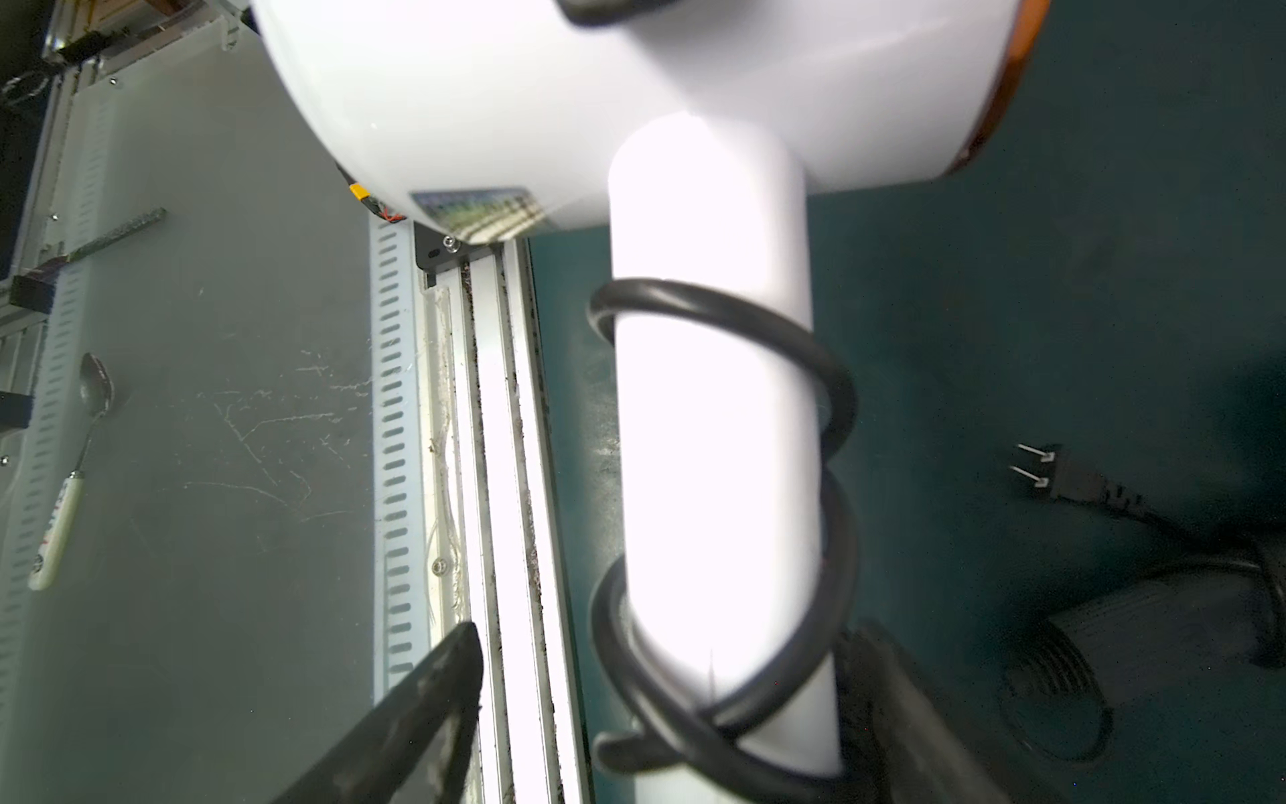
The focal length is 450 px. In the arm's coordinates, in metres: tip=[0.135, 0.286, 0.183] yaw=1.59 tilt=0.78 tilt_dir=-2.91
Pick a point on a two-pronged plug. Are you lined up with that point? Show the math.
Two-pronged plug: pixel (1060, 478)
Spot straight below the gripper: (661, 649)
Gap right in the image ≈ 0.171 m
Gap up in the image ≈ 0.049 m
Image right, in the arm's axes = (cos(yaw), sin(yaw)) = (cos(1.59), sin(1.59)) = (-0.019, 1.000)
Image up, in the arm's axes = (-sin(yaw), cos(yaw)) = (-1.000, -0.019)
Move = gap right · image right + gap up · image up = 0.171 · (-0.019, 1.000) + 0.049 · (-1.000, -0.019) = (-0.052, 0.170) m
Goal = tip + move = (0.135, 0.286) + (-0.052, 0.170) = (0.083, 0.456) m
Length of the move = √((-0.052)² + 0.170²) = 0.178 m
Lined up (within 0.02 m)? 0.178 ≥ 0.02, so no
